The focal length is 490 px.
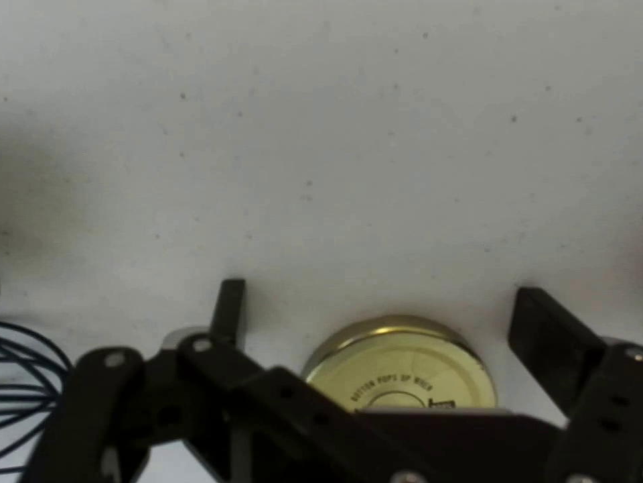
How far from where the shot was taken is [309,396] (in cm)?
9.0

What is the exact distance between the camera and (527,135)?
0.493 ft

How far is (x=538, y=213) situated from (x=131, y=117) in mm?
128

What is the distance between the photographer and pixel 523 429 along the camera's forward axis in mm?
94

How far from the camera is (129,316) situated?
0.530ft

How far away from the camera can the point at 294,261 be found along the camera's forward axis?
0.521 feet

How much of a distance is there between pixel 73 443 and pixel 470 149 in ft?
0.42

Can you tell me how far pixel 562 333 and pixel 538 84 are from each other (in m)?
0.07

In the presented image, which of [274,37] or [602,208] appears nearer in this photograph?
[274,37]

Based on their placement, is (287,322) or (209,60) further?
(287,322)

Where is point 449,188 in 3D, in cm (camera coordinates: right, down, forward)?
(3.9, -1.6, 15.4)

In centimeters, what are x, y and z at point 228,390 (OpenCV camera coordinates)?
(-1.8, 2.9, 9.4)

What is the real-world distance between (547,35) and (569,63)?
0.01 meters

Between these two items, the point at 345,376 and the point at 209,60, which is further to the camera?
the point at 345,376

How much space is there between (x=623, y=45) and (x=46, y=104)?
16.5cm

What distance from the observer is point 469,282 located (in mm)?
165

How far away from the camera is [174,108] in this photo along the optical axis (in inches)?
5.53

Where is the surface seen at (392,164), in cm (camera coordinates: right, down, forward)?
(2.1, -2.3, 15.0)

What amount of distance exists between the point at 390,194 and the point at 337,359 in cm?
5.7

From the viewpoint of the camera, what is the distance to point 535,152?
0.15 meters

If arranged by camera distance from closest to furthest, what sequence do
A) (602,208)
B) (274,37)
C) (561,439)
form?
(561,439)
(274,37)
(602,208)

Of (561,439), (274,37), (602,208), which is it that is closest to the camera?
(561,439)

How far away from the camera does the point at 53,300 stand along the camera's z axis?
158 mm
